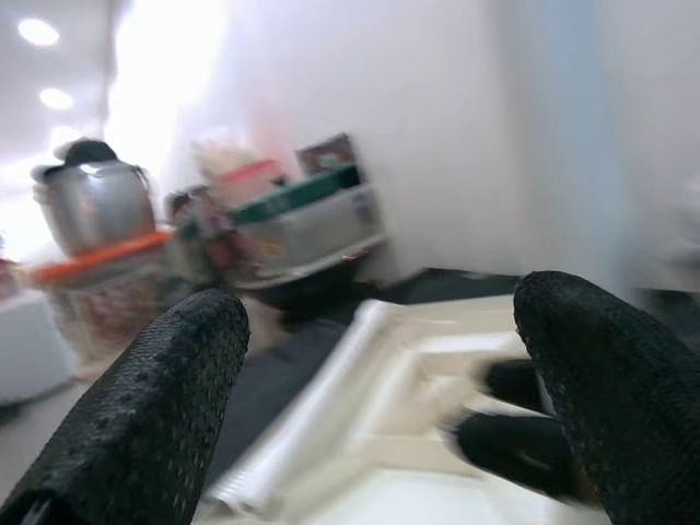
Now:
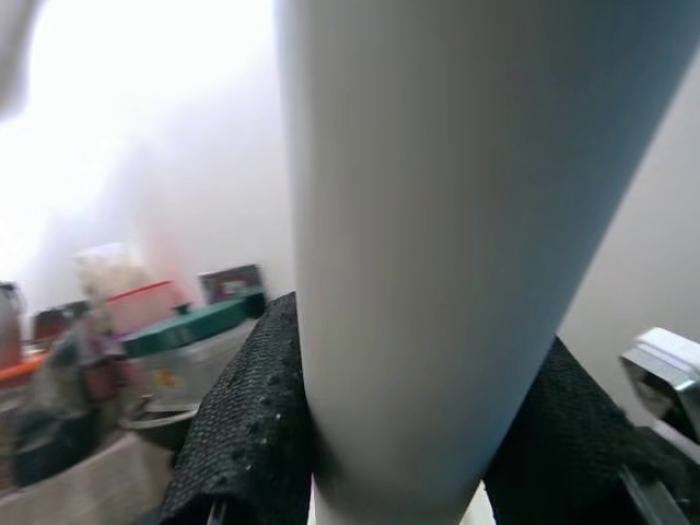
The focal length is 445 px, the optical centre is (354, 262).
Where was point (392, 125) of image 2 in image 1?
out of view
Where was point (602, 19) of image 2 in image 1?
out of view
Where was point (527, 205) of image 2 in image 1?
out of view
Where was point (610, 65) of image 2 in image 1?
out of view
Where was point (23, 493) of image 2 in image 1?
hidden
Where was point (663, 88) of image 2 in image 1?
out of view
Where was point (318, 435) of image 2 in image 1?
moved
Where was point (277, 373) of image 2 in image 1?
on the gripper
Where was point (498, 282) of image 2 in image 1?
out of view
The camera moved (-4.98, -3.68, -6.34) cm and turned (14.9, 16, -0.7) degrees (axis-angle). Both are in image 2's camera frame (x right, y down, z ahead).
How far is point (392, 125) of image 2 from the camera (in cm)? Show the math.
In image 1: out of view, so can't triangulate
Depth by eye: about 5.2 cm
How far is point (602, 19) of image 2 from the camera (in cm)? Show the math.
In image 1: out of view, so can't triangulate
Depth by eye: about 4.3 cm
